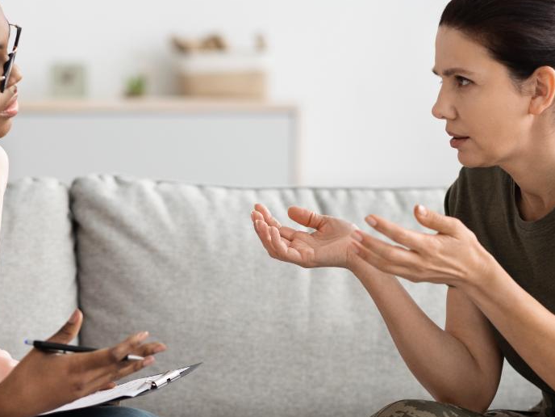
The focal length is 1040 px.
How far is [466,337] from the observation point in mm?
1646

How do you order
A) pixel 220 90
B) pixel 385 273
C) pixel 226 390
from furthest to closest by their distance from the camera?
pixel 220 90
pixel 226 390
pixel 385 273

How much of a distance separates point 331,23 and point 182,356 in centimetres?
310

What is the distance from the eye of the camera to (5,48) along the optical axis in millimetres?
1385

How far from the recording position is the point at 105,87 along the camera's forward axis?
4.59m

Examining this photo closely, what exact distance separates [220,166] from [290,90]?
2.99 ft

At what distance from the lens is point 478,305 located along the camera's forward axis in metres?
1.39

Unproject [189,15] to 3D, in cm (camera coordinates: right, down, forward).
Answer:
(-39, -85, 462)

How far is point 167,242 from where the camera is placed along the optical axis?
196 centimetres

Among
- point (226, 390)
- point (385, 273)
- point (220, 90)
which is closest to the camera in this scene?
point (385, 273)

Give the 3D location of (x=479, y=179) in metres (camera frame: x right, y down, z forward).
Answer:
(0.33, -0.05, 1.71)

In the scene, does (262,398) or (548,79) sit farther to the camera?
(262,398)

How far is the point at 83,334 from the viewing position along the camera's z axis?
6.33ft

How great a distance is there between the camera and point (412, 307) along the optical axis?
5.23 feet

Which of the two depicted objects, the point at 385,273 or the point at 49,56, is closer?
the point at 385,273

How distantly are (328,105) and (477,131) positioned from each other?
3325 mm

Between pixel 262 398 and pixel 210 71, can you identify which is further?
pixel 210 71

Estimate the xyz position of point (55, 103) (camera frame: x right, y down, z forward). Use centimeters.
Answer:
(-84, -40, 394)

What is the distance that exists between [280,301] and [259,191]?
0.87 ft

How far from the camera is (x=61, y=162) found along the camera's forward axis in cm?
395

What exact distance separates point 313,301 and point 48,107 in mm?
2246

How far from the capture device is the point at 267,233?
1514 mm

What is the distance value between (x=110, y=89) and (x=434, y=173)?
1.54 metres
